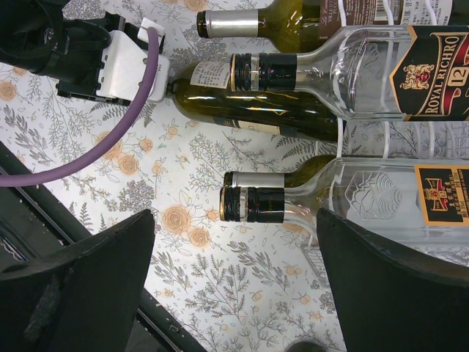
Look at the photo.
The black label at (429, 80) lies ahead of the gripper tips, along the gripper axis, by 9.3 centimetres.
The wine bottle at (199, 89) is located 21.7 centimetres from the end effector's fingertips.
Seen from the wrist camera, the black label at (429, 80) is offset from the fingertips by 13.2 centimetres to the right.
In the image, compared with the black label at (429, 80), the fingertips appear lower.
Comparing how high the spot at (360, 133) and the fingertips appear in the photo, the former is higher.
